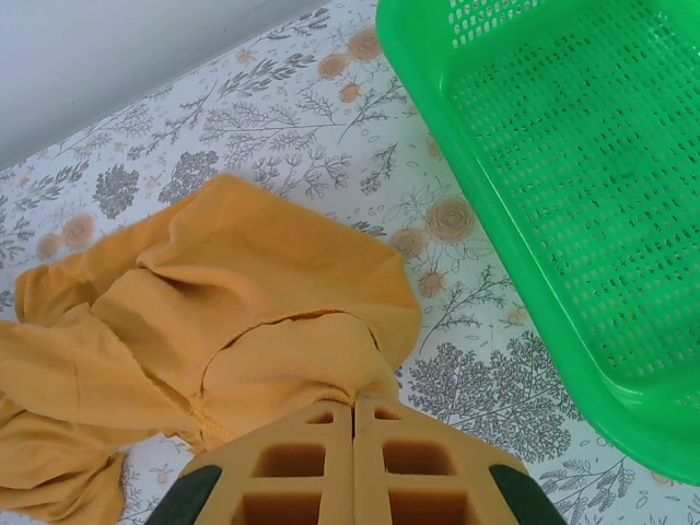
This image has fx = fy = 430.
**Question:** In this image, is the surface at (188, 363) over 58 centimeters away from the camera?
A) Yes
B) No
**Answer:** B

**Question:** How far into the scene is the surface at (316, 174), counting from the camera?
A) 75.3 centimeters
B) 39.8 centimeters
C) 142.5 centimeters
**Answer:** B

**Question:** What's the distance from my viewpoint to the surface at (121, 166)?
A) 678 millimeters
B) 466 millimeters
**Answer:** B

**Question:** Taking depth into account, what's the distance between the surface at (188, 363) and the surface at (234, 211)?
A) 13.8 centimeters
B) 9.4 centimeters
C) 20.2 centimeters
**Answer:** A

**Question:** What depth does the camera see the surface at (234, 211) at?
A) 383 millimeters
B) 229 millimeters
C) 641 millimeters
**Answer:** A

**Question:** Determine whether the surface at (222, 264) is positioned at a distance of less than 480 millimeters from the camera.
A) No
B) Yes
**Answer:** B

